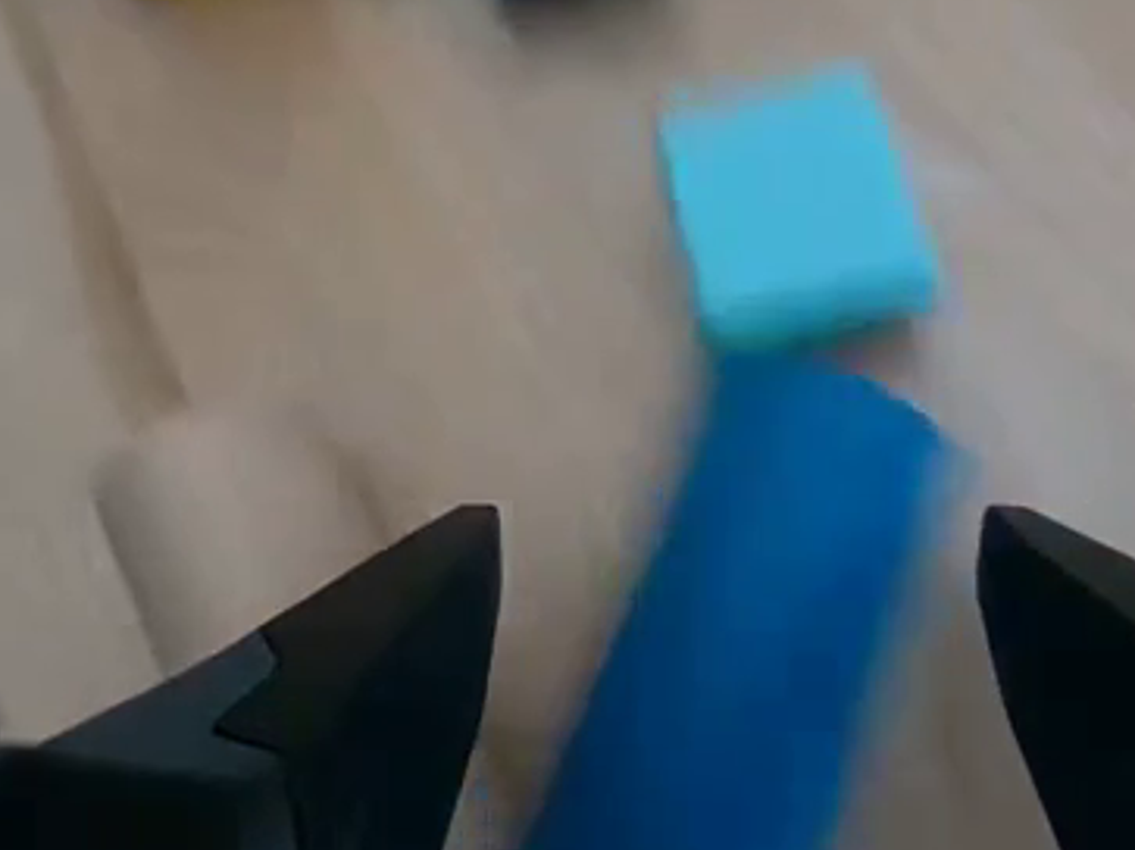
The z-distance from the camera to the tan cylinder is 11.9 cm.
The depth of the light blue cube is 12.7 cm.
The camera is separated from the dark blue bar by 11.1 cm.
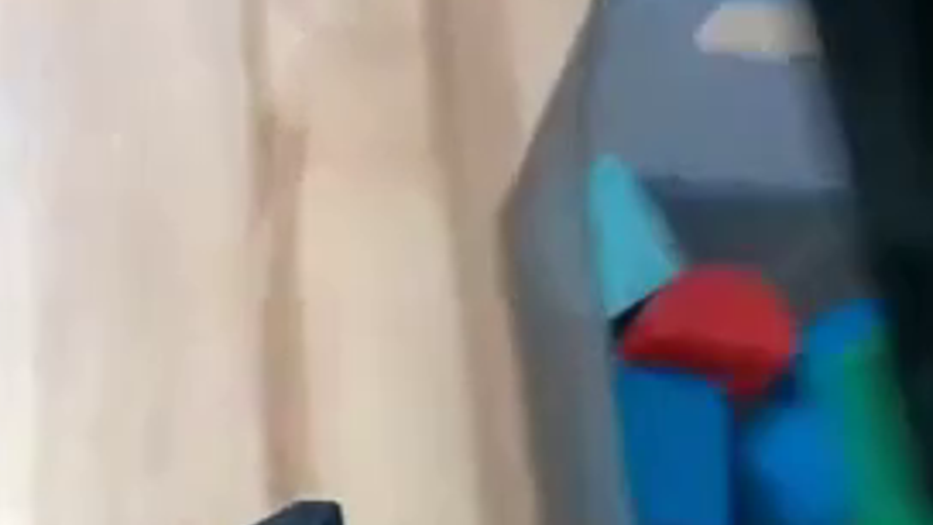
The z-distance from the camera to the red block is 26.4 cm.
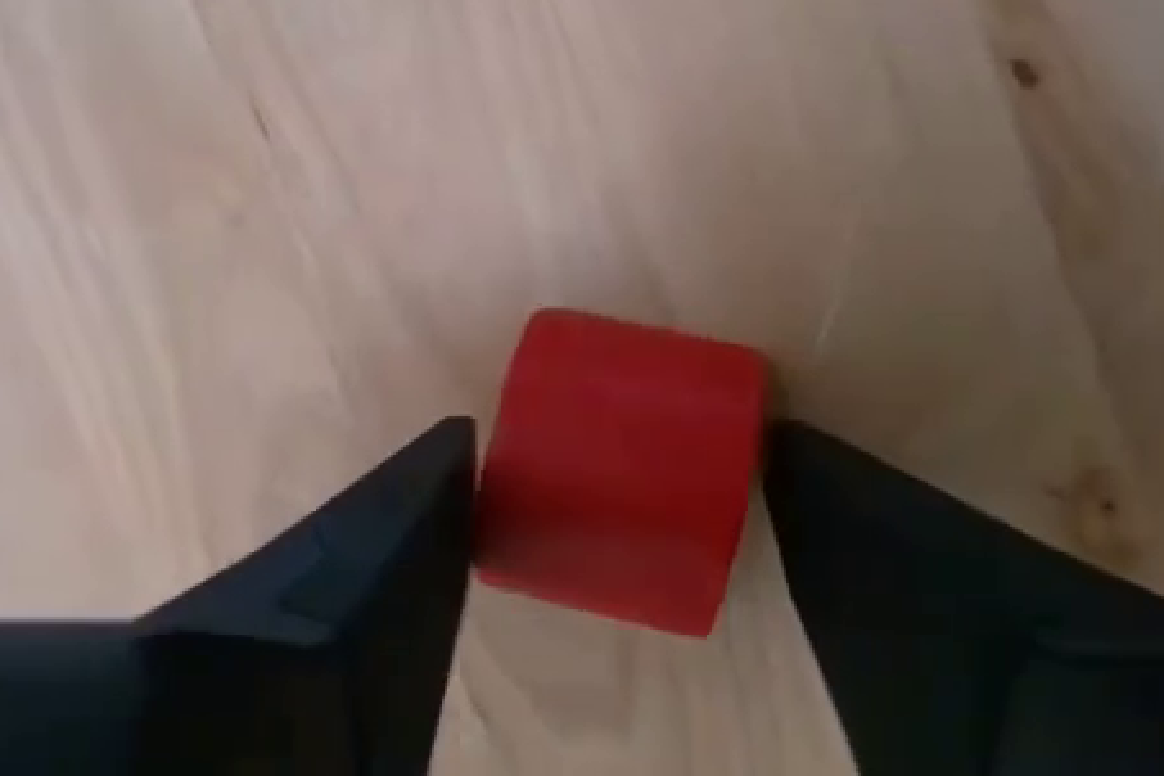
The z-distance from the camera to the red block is 9.1 cm.
